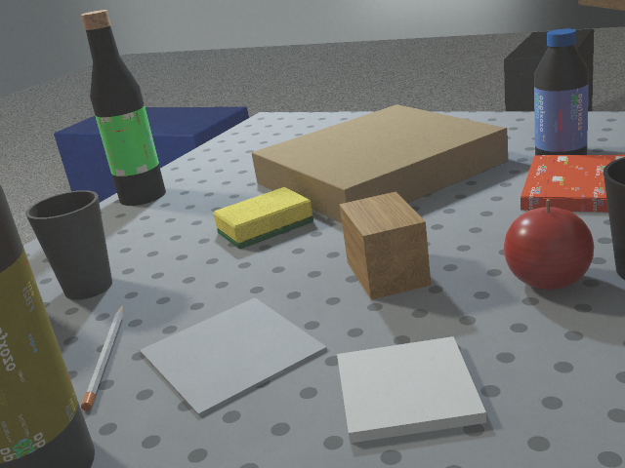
What depth would a depth sensor at the camera report for the tile located at (229, 354), in millimeters? A rough figure will do. Answer in a sentence.
=> Along the camera's viewing axis, the tile located at (229, 354) is 538 mm out.
Which is more close to camera, the bottle located at (121, 117) or the surface at (606, 382)? Answer in a sentence.
=> Comparing how far the bottle located at (121, 117) and the surface at (606, 382) are from the camera, the nearer is the surface at (606, 382).
Now determine: the box located at (381, 157) or the surface at (343, 379), which is farther from the camera? Answer in a sentence.
=> Of the box located at (381, 157) and the surface at (343, 379), the one sitting further away is the box located at (381, 157).
Relative to the camera, is the surface at (153, 109) nearer than the surface at (542, 164)? Return a boolean.
=> false
What is the direct line distance between the box located at (381, 157) and the tile located at (229, 354), in millimeters? A rough figure will do. Answer in a sentence.
=> The straight-line distance between the box located at (381, 157) and the tile located at (229, 354) is 332 mm.
Camera distance of the surface at (381, 333), in millimeters? A rough figure will do. Answer in a sentence.
=> In this image, the depth of the surface at (381, 333) is roughly 539 mm.
Please report the distance between the lens and the surface at (391, 372). In millimeters, please. A rough figure will do. Answer in a sentence.
=> The surface at (391, 372) has a depth from the camera of 479 mm.
how about the surface at (379, 243), is it farther than 400 mm from the camera
Return a boolean.
=> true
